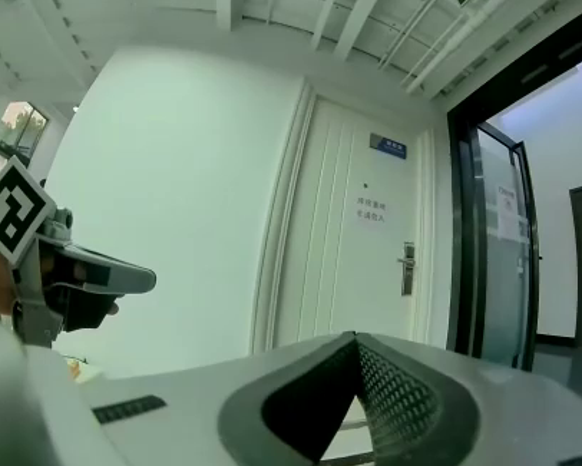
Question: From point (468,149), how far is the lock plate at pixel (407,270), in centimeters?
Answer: 109.4 centimeters

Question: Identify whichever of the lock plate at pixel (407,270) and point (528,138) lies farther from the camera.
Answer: Point (528,138)

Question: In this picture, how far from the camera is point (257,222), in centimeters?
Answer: 111.0 centimeters

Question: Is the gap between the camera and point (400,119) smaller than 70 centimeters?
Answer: No

